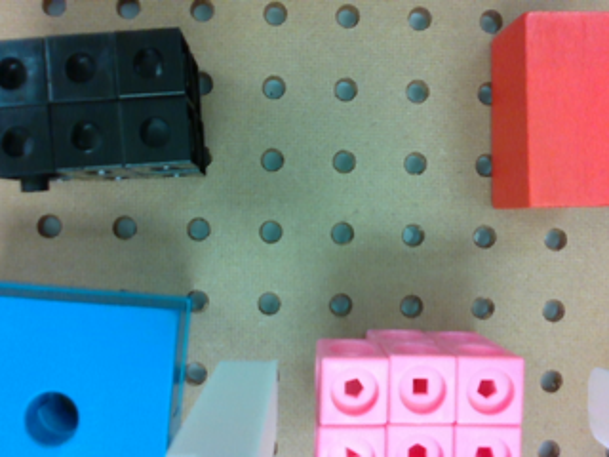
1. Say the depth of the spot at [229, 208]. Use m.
0.20 m
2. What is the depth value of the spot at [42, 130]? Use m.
0.16 m
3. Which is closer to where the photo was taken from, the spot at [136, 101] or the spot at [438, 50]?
the spot at [136, 101]
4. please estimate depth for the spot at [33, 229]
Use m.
0.20 m
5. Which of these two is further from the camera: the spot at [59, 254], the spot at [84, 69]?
the spot at [59, 254]
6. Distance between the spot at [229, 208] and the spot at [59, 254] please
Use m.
0.06 m
